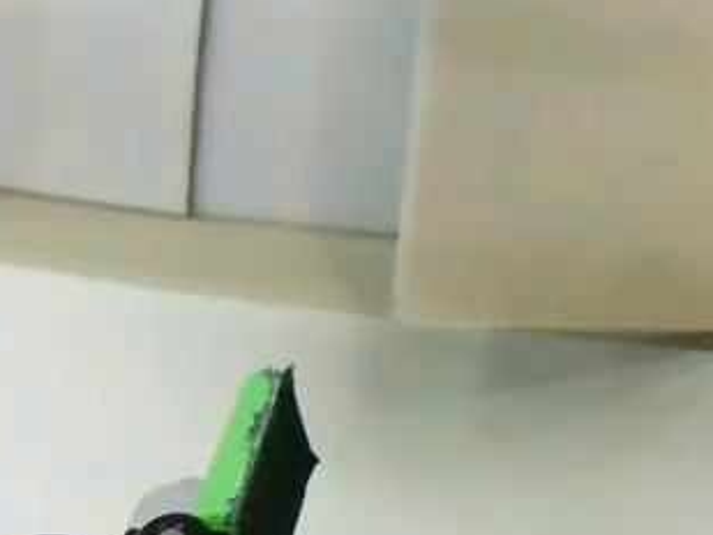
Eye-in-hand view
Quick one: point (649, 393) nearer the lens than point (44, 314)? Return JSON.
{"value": true}

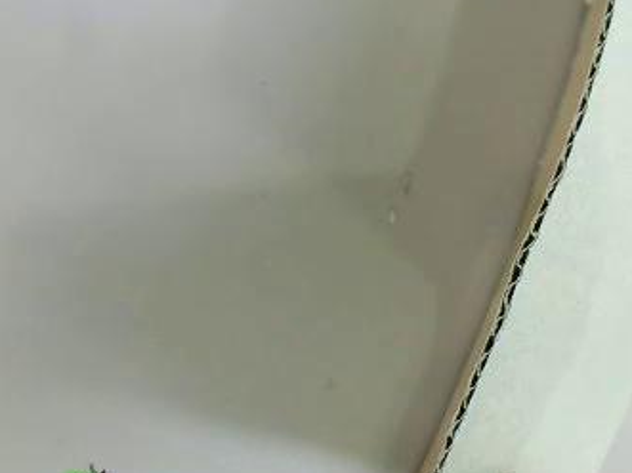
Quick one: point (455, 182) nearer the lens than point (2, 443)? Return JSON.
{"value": false}

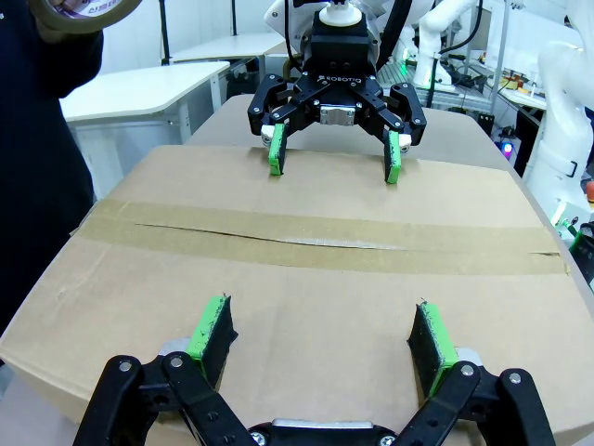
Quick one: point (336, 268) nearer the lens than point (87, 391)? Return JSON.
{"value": false}

